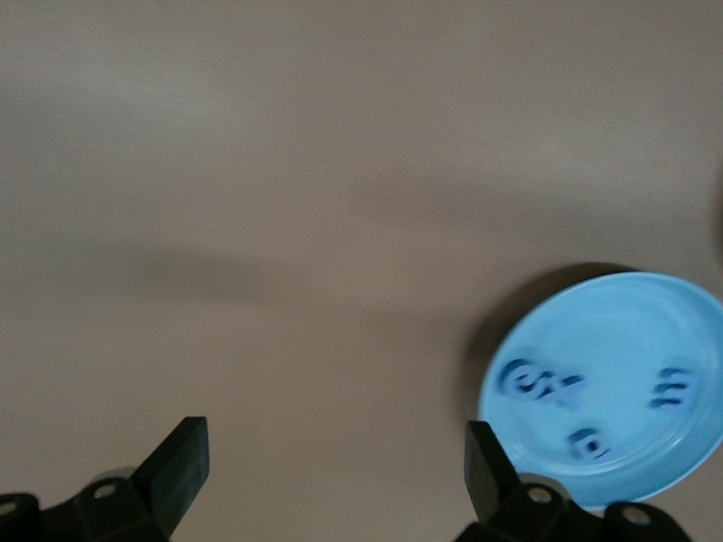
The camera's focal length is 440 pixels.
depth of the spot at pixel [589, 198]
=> Roughly 304 millimetres from the viewpoint.
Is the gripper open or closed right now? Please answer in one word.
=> Open
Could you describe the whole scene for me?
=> A light blue plate holding a few small blue letter-shaped pieces sits at the right on a plain beige-grey surface. Two black gripper fingers reach in from the bottom edge, and soft shadows fall across the otherwise empty surface.
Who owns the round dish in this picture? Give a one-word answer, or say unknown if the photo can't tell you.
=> Unknown
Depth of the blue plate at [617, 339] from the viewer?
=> The blue plate at [617, 339] sits about 331 millimetres away.
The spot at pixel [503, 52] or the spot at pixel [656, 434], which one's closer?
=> Going with the spot at pixel [503, 52].
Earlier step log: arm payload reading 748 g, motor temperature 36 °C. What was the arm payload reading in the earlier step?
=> It was 748 g.
